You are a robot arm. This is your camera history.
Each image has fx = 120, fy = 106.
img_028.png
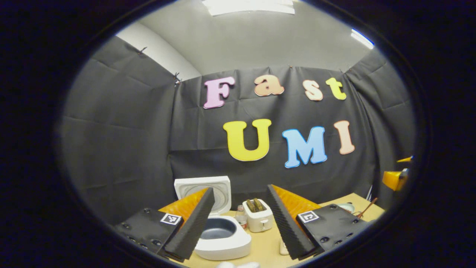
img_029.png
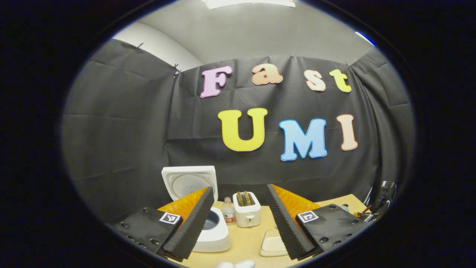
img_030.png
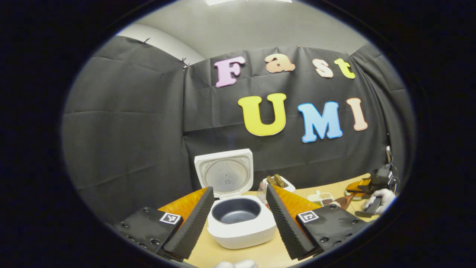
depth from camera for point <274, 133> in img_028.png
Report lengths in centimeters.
89.0 cm
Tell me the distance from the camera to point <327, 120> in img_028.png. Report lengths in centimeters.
82.2 cm
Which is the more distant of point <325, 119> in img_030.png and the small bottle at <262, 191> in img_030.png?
point <325, 119> in img_030.png
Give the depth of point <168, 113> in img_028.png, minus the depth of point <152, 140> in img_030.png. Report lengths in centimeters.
35.6 cm
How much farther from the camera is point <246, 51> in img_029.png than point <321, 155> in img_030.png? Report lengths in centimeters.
135.4 cm
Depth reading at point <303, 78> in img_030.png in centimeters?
78.9 cm
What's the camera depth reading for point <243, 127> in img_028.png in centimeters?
92.8 cm
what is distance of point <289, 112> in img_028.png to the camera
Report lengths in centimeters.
89.9 cm
